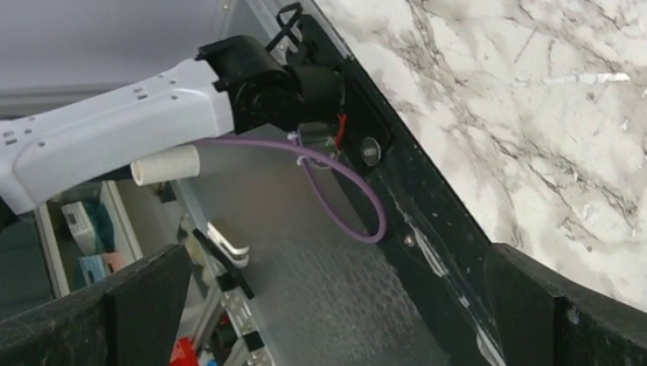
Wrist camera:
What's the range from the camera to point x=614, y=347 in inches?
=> 3.0 inches
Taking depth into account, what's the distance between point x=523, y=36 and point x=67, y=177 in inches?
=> 14.7 inches
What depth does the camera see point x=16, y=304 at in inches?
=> 74.6 inches
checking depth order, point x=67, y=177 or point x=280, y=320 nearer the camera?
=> Point x=67, y=177
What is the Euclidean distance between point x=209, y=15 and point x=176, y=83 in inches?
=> 14.5 inches
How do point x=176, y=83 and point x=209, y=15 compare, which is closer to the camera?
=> Point x=176, y=83
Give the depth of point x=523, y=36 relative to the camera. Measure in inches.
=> 14.7 inches
